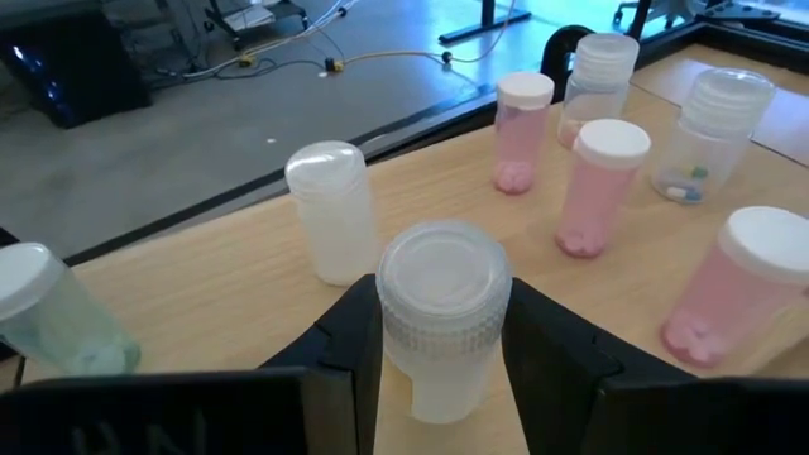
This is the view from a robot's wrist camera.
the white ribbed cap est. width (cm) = 2.9
